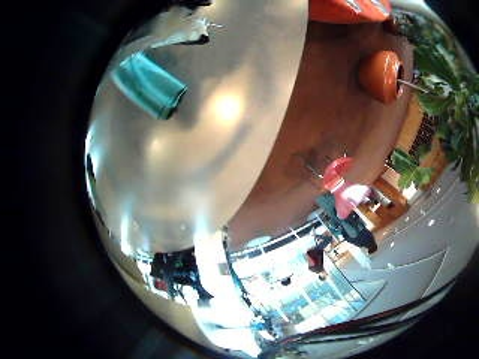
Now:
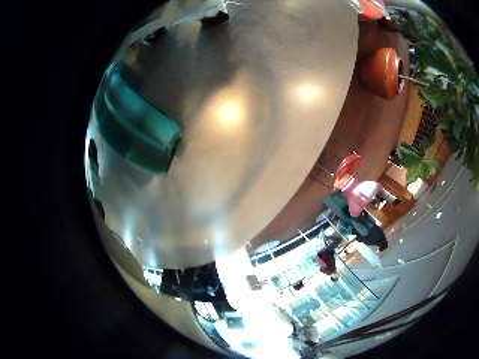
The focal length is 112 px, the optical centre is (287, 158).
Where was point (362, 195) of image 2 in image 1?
[350, 199]
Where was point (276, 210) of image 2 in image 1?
[228, 209]
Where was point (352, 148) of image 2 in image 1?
[344, 151]
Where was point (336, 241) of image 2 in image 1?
[326, 240]
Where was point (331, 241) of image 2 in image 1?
[321, 240]
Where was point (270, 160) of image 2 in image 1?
[209, 174]
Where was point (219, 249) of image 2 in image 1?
[191, 234]
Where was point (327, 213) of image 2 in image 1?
[319, 212]
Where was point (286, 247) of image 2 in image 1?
[277, 243]
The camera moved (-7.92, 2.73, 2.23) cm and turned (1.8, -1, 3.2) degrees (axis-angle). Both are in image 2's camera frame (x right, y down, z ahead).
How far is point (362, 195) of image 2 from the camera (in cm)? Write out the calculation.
Same point in image 1: (350, 199)
Lens distortion: too large to triangulate
Depth by eye ~ 99.3 cm
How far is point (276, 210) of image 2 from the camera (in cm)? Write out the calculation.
Same point in image 1: (228, 209)
Lens distortion: too large to triangulate
Depth by eye ~ 14.7 cm
